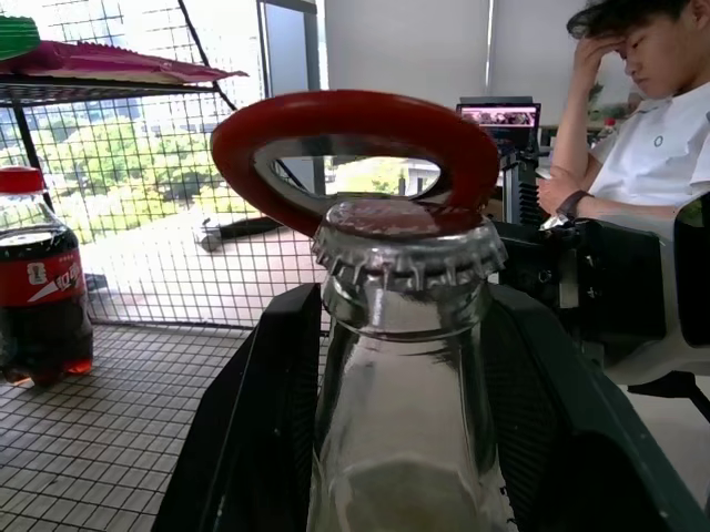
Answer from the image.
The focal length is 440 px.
camera-to-seated person near (655, 133) distance - 85.7 centimeters
closest to lens, the spot at (636, 131) or the spot at (507, 477) - The spot at (507, 477)
distance from the seated person near (655, 133) to the spot at (658, 197) - 13.3 centimeters
the spot at (658, 197) z distance from camera - 83.5 centimeters
the spot at (690, 41)/the spot at (638, 357) farther from lens - The spot at (690, 41)
sensor-to-spot at (156, 356) distance - 34.5 centimeters
the spot at (690, 41) / the spot at (636, 131) distance - 17.6 centimeters
the spot at (43, 50) camera distance - 15.9 centimeters
